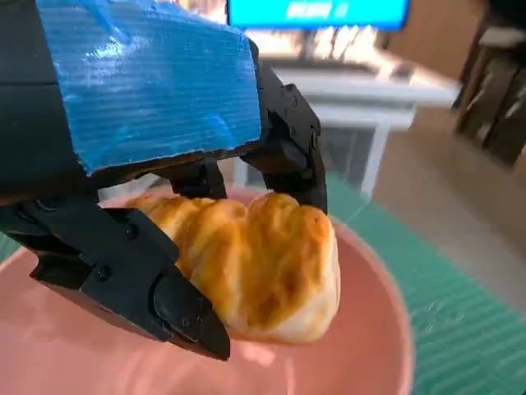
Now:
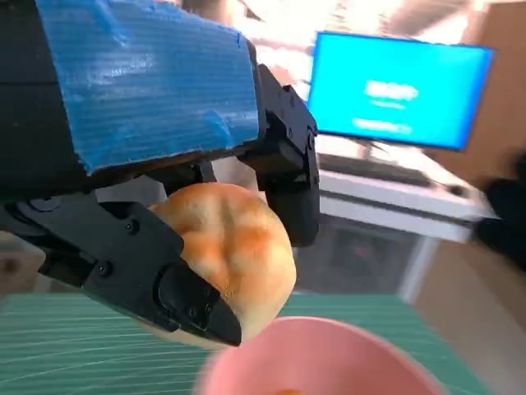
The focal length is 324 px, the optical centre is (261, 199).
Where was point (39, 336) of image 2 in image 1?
out of view
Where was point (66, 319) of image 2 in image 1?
out of view
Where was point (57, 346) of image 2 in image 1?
out of view
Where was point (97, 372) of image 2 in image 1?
out of view
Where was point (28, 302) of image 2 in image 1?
out of view
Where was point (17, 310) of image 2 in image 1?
out of view
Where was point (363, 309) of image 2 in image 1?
hidden
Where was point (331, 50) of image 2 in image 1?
out of view
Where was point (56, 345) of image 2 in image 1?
out of view
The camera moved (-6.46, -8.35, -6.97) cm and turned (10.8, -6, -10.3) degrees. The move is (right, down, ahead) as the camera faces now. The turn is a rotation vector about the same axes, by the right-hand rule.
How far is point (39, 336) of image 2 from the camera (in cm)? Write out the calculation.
Match in image 1: out of view, so can't triangulate
Estimated depth ≈ 35.8 cm
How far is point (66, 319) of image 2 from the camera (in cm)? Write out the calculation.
Match in image 1: out of view, so can't triangulate
Estimated depth ≈ 38.7 cm
